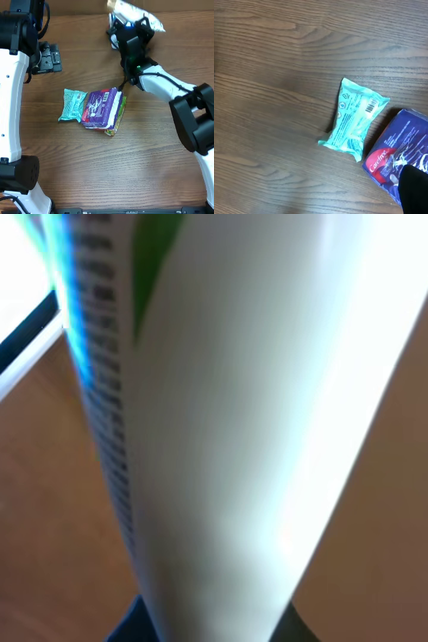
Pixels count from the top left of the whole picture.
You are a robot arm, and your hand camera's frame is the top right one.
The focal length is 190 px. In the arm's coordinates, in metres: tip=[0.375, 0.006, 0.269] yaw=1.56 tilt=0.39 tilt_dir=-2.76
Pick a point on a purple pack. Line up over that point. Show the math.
Purple pack: pixel (426, 157)
Where the gripper would land: (316, 111)
Gap right in the picture ≈ 0.148 m
Gap up in the picture ≈ -0.044 m
Picture right, in the arm's axes = (cos(yaw), sin(yaw)) = (cos(1.56), sin(1.56)) = (0.011, 1.000)
Picture up, in the arm's axes = (-sin(yaw), cos(yaw)) = (-1.000, 0.011)
Move = gap right × picture right + gap up × picture up = 0.148 × (0.011, 1.000) + (-0.044) × (-1.000, 0.011) = (0.046, 0.148) m
Goal = tip + move = (0.375, 0.006) + (0.046, 0.148) = (0.421, 0.154) m
Distance to move = √(0.046² + 0.148²) = 0.155 m
Lined up already (within 0.02 m)? 0.155 ≥ 0.02, so no
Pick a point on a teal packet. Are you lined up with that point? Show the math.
Teal packet: pixel (353, 120)
Where the gripper would land: (316, 111)
Gap right in the picture ≈ 0.066 m
Gap up in the picture ≈ -0.010 m
Picture right, in the arm's axes = (cos(yaw), sin(yaw)) = (cos(1.56), sin(1.56)) = (0.011, 1.000)
Picture up, in the arm's axes = (-sin(yaw), cos(yaw)) = (-1.000, 0.011)
Move = gap right × picture right + gap up × picture up = 0.066 × (0.011, 1.000) + (-0.010) × (-1.000, 0.011) = (0.011, 0.066) m
Goal = tip + move = (0.375, 0.006) + (0.011, 0.066) = (0.386, 0.072) m
Distance to move = √(0.011² + 0.066²) = 0.067 m
Lined up (within 0.02 m)? 0.067 ≥ 0.02, so no
